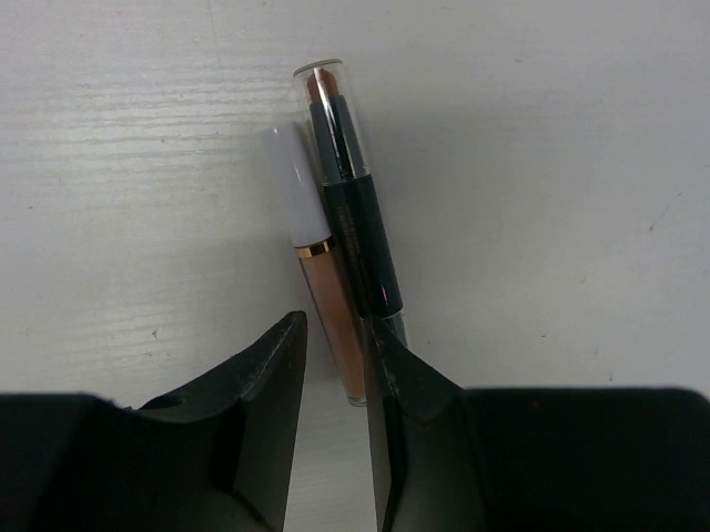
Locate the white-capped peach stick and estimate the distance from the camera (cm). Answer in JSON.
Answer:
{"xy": [328, 290], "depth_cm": 15.1}

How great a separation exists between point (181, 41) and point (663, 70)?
17.1 centimetres

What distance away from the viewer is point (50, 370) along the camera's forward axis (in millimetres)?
149

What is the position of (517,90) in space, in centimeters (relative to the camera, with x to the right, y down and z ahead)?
(5.9, -6.5, 15.3)

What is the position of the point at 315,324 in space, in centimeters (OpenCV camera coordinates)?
(-1.3, 1.9, 16.1)

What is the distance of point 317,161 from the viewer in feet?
0.47

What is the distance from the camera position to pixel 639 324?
0.19 meters

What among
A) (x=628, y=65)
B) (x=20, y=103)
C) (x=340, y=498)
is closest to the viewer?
(x=20, y=103)

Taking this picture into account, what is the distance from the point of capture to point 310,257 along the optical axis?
14.7 centimetres

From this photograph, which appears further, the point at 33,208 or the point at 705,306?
the point at 705,306

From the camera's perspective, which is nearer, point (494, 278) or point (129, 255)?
point (129, 255)

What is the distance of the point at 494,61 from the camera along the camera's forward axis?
14.9 cm

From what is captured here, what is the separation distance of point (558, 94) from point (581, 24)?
0.02 m

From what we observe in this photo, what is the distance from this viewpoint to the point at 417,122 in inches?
5.88

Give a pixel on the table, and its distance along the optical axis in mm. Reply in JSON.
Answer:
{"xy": [555, 166], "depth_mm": 162}

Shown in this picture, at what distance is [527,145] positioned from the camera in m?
0.16

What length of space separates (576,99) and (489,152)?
0.124 feet

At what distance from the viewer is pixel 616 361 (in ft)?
0.62

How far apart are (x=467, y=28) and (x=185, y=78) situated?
9.4cm

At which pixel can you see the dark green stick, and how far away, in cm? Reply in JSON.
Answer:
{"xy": [353, 222], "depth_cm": 14.3}
